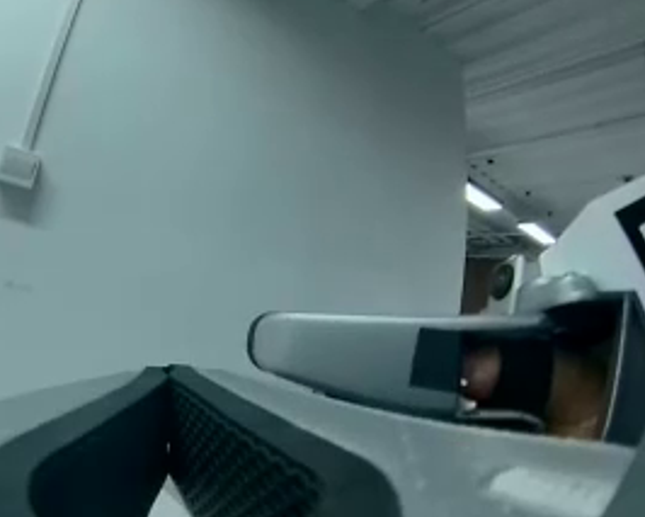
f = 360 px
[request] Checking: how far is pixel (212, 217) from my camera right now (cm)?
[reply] approx. 99.8 centimeters
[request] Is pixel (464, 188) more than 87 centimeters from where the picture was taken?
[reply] yes
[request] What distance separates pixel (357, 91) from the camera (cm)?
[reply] approx. 147.2 centimeters
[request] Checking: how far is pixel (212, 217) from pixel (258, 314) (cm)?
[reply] approx. 33.4 centimeters
